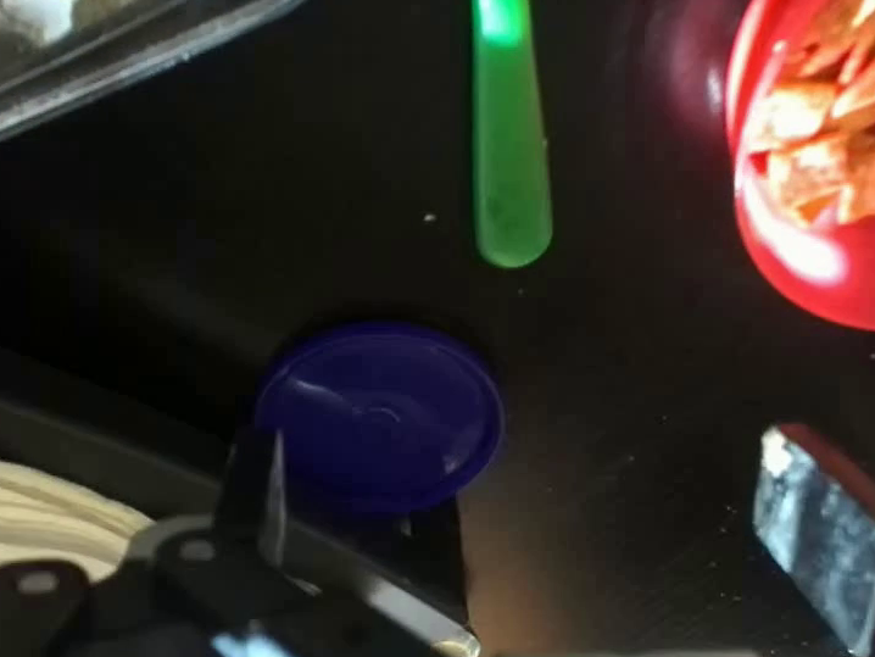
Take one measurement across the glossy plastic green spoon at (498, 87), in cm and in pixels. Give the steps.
Physical span ≈ 1.7 cm
Opposite edges: (472, 89), (538, 86)
Span in pixels = √((538 - 472)² + (89 - 86)²) = 66 px
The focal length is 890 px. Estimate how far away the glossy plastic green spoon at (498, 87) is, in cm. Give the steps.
Distance = focal length · physical span / span in pixels = 890 · 1.7 / 66 = 22.9 cm
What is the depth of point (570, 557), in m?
0.377
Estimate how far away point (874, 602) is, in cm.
12.6
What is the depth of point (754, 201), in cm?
24.1
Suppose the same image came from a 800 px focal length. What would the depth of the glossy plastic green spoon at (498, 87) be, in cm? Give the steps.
Distance = focal length · physical span / span in pixels = 800 · 1.7 / 66 = 20.6 cm
